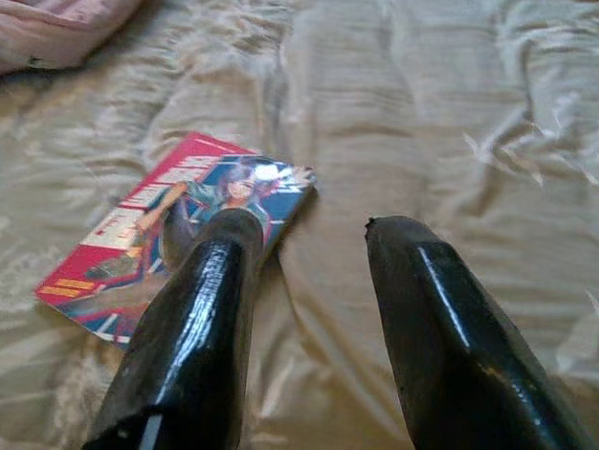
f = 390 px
> Give the depth of pixel 13,119 relative to the camera.
Options: 192 millimetres | 418 millimetres | 910 millimetres
418 millimetres
> How far is pixel 560,225 away from pixel 39,224?
Options: 449 millimetres | 215 millimetres
449 millimetres
> Can you tell me whether pixel 39,224 or pixel 193,257 is closer to the camera?
Options: pixel 193,257 | pixel 39,224
pixel 193,257
> What's the depth of pixel 560,225 in this frame?
Options: 320 millimetres | 94 millimetres | 142 millimetres | 213 millimetres
320 millimetres
> How far is pixel 209,134 from where the picture was taken?
Options: 797 millimetres | 3240 millimetres | 1607 millimetres | 395 millimetres
395 millimetres
> How much depth separates pixel 532,196 from pixel 218,83?
Options: 106 millimetres | 51 millimetres | 25 millimetres | 219 millimetres
106 millimetres
> Tell me how far it is between pixel 209,134 and pixel 13,119.
Options: 422 millimetres | 223 millimetres | 801 millimetres
223 millimetres
